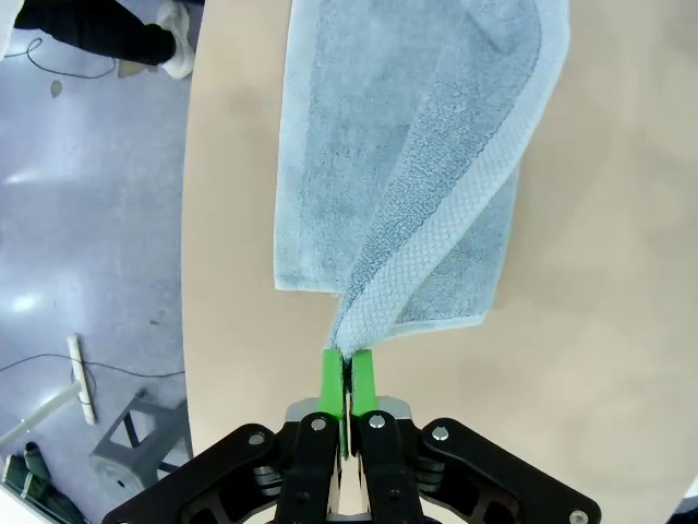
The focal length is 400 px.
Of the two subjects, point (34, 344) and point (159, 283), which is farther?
point (34, 344)

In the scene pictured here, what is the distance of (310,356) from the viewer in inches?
12.54

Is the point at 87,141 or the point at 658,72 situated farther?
the point at 87,141

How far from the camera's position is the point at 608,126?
236mm

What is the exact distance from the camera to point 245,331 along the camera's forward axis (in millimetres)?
323

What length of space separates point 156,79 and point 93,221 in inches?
24.33

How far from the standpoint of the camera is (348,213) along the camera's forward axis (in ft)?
0.93

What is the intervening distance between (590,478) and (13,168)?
2.27 m

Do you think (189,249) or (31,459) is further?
(31,459)

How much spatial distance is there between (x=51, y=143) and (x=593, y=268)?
1.88 meters

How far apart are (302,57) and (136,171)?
126.7 cm

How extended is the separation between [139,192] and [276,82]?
125.0 centimetres

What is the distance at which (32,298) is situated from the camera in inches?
60.43

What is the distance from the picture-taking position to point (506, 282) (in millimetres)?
278

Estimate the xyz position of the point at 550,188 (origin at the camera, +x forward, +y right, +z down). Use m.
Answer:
(0.256, 0.146, -0.058)

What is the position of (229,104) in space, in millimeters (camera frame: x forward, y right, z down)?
(280, -92, -127)

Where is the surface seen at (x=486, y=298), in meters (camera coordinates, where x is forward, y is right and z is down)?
(0.281, 0.103, 0.022)

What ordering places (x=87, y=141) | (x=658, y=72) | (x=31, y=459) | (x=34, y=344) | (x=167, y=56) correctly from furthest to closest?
1. (x=31, y=459)
2. (x=34, y=344)
3. (x=87, y=141)
4. (x=167, y=56)
5. (x=658, y=72)

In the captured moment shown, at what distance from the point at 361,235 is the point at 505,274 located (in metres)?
0.11

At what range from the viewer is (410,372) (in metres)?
0.31

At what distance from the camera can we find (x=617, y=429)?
0.958 ft

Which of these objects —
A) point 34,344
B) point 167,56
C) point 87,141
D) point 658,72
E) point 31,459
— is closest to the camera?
point 658,72

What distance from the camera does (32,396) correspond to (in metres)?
1.74
